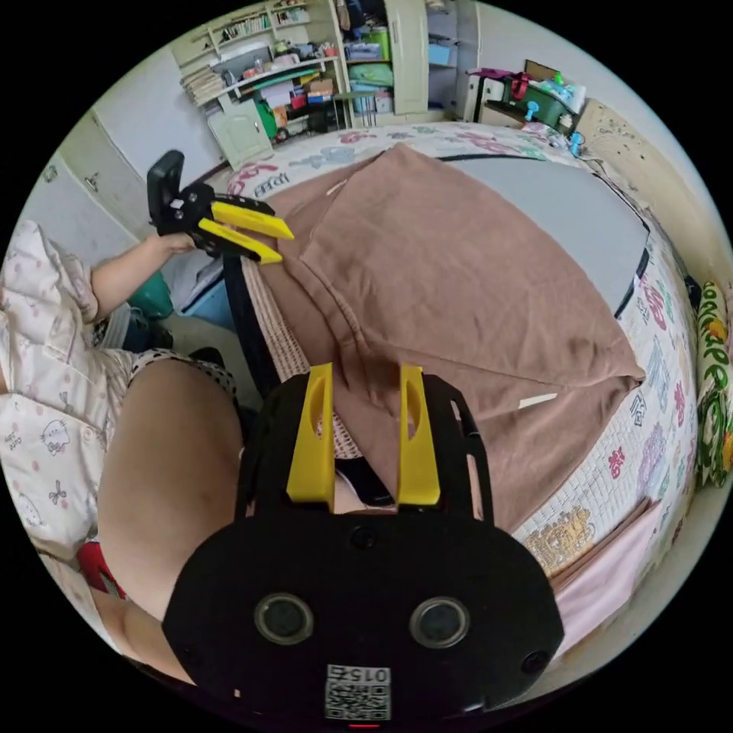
Point [374, 216] from point [540, 388], distance? (in mm) A rough figure will do.
Approx. 318 millimeters
Point [507, 328] from point [309, 325], distance? (in mm) A rough figure will do.
Approx. 230 millimeters
Point [256, 347] from point [330, 308], distance? (in mm) A rough figure will do.
Approx. 122 millimeters
What's the range from the camera to point [330, 308]? (in mm) A rough figure will do.
Approx. 243 millimeters
Find the depth of point [374, 216]. (in mm) A rough figure will do.
Approx. 273 millimeters
Is it point [256, 347] or point [540, 388] that's farther from the camera?
Point [256, 347]
In terms of distance from the camera, does point [507, 328] exceed point [432, 201]? (Y/N)
N
I need to know if point [309, 325] is closer than 610 millimeters to the camera. (Y/N)
Y
